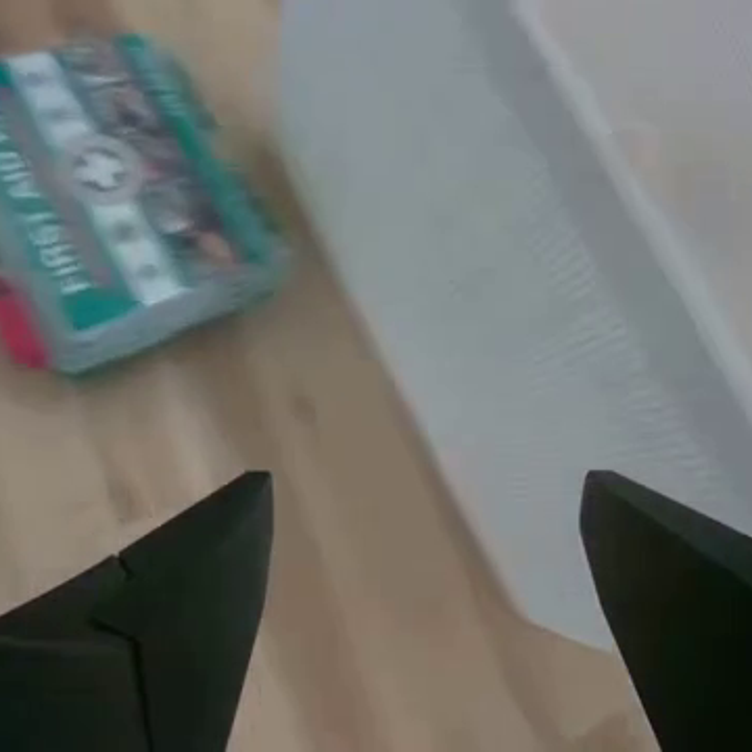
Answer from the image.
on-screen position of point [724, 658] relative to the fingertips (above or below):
below
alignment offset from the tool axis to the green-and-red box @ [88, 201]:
left by 13.1 cm, up by 2.6 cm
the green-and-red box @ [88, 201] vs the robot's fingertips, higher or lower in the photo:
higher
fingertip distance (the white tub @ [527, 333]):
15.2 cm
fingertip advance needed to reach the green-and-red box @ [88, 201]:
20.7 cm
